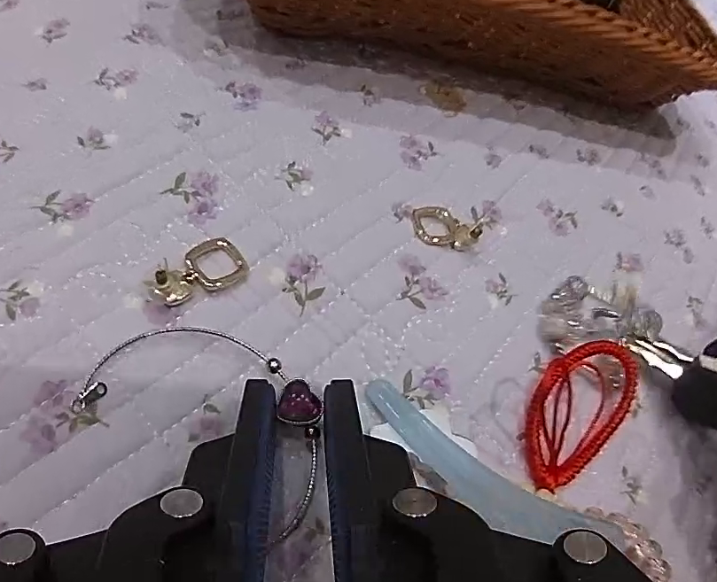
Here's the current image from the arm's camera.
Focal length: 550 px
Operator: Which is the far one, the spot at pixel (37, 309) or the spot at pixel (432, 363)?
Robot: The spot at pixel (432, 363), it's more distant.
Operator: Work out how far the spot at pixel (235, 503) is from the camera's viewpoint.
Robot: Looks like 3.2 in.
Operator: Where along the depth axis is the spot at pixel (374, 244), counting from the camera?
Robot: 6.7 in or so.
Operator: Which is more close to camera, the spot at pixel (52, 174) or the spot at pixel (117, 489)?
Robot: That would be the spot at pixel (117, 489).
